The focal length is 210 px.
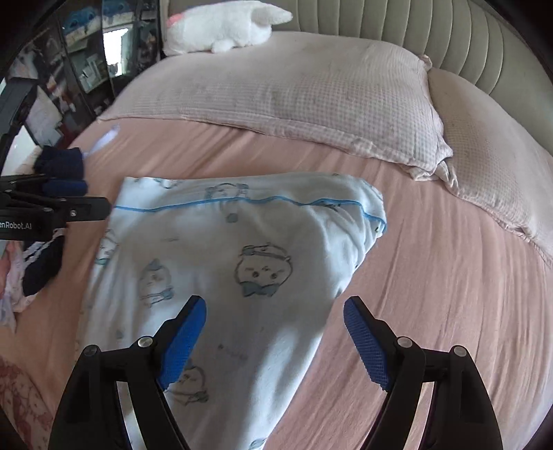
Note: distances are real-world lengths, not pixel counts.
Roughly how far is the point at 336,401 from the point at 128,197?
0.827ft

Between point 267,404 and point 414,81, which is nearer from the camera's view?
point 267,404

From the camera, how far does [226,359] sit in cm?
11.3

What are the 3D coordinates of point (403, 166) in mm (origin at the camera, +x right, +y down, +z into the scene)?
(133, -76, 183)

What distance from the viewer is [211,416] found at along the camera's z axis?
95 mm

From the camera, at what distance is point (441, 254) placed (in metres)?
0.147

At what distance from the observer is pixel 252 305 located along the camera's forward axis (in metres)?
0.125

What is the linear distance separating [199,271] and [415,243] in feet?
0.573

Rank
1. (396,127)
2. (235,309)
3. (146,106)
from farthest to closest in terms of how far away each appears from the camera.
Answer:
(146,106), (396,127), (235,309)

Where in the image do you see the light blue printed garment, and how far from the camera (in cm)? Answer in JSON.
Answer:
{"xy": [241, 262], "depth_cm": 14.0}

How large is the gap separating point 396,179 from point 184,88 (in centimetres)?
31.8

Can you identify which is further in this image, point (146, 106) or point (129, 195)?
point (146, 106)

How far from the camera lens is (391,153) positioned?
0.589 feet

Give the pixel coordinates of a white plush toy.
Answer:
(225, 27)

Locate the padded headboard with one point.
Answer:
[380,20]

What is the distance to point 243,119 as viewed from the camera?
21.7 cm

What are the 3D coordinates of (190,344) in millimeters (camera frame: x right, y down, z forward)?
(-39, 49, 86)

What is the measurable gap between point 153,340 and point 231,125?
0.232 m

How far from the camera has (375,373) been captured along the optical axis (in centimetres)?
6.7

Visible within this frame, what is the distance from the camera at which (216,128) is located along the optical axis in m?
0.228
